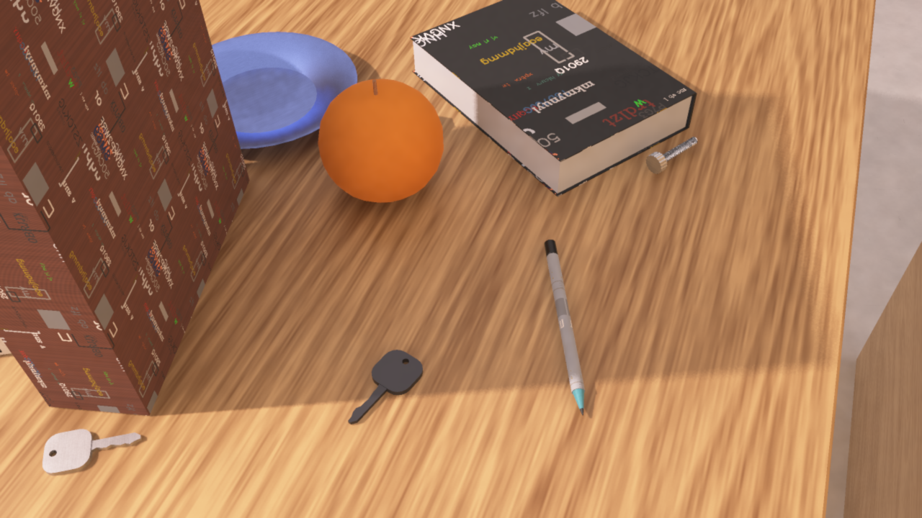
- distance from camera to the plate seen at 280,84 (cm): 65.9
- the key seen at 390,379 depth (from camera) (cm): 46.8
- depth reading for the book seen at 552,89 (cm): 60.0
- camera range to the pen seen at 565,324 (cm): 48.7
